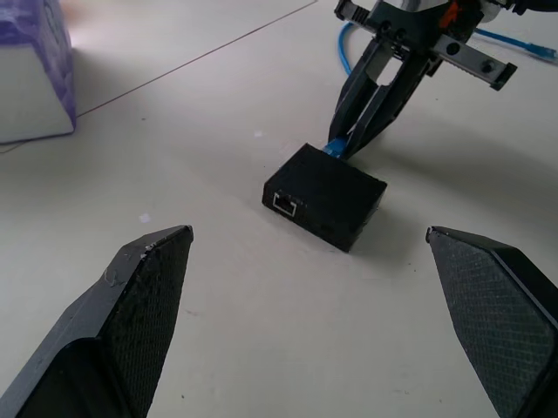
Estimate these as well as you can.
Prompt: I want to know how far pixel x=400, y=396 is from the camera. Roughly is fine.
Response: It's about 15cm away.

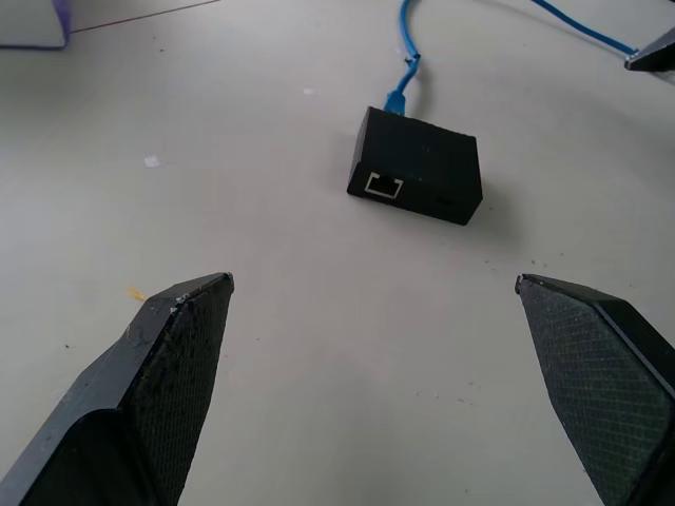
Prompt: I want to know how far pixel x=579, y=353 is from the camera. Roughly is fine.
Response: It's about 8cm away.

